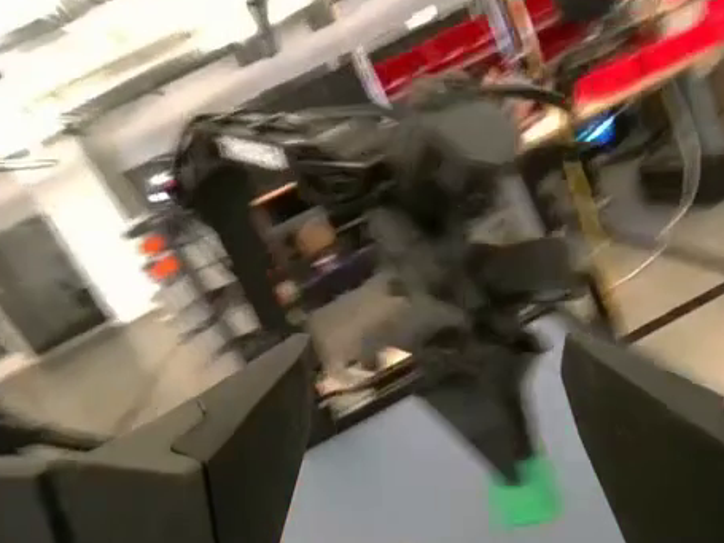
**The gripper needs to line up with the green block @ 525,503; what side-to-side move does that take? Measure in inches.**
2.6 in right, approximately.

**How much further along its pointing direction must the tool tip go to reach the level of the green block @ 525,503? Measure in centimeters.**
Around 12.6 cm to go.

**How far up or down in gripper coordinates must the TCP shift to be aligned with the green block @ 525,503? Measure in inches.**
It's 6.7 in down.

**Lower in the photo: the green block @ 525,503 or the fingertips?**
In the photo, the green block @ 525,503 appears lower than the fingertips.

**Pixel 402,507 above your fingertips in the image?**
No.

